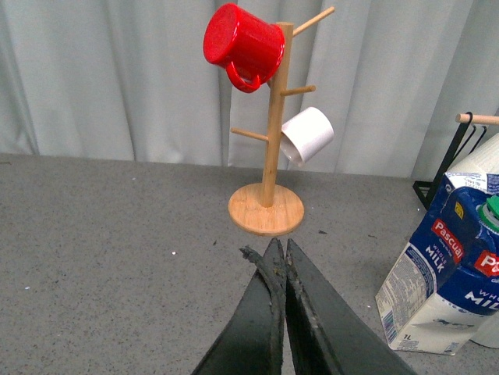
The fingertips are 0.27 meters off the table.
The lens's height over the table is 0.35 meters.
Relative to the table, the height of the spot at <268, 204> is 0.02 meters.
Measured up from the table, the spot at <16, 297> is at 0.00 meters.
